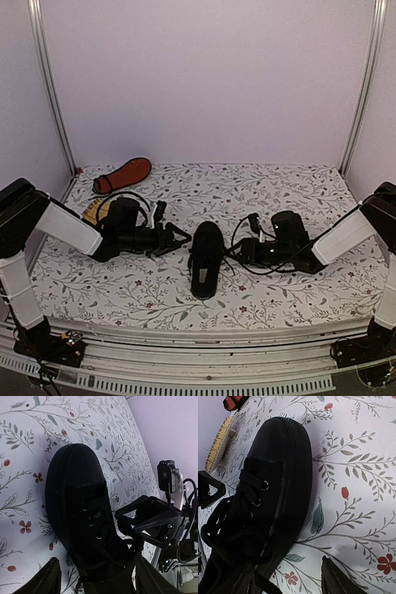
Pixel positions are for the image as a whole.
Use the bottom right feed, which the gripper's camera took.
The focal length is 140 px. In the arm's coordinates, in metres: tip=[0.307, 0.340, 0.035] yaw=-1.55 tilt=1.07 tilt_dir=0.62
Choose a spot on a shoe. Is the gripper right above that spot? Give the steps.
Shoe: pixel (268, 507)
Going straight down, the gripper lands at: (310, 562)
Error right in the image ≈ -0.013 m
Error up in the image ≈ 0.046 m
Image right, in the arm's axes = (cos(yaw), sin(yaw)) = (cos(-1.55), sin(-1.55)) = (0.021, -1.000)
Image up, in the arm's axes = (-sin(yaw), cos(yaw)) = (1.000, 0.021)
Move = error right × image right + error up × image up = -0.013 × (0.021, -1.000) + 0.046 × (1.000, 0.021) = (0.046, 0.014) m
New position = tip + move = (0.307, 0.340) + (0.046, 0.014) = (0.353, 0.354) m
Distance to move = √(0.046² + 0.014²) = 0.048 m
Lined up (within 0.02 m)? 0.048 ≥ 0.02, so no
